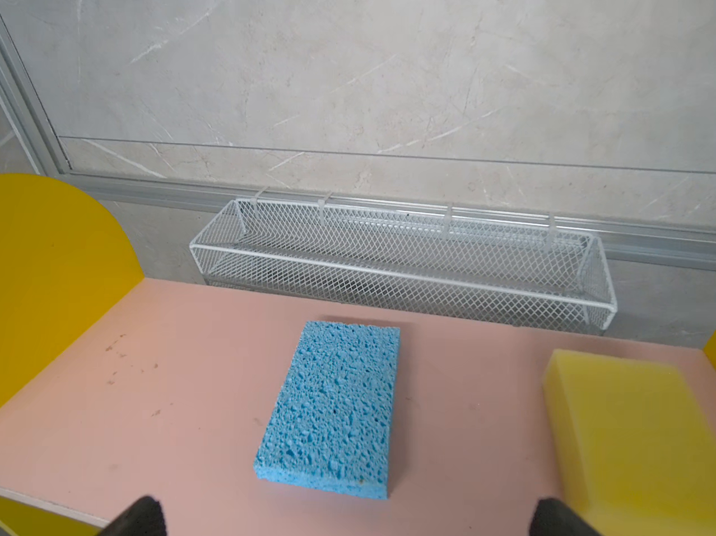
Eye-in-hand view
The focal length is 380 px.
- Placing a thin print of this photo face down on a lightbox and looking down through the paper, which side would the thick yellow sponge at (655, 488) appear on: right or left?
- left
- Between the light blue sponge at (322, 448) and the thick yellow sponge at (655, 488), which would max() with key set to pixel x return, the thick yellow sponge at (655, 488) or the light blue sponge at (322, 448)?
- the thick yellow sponge
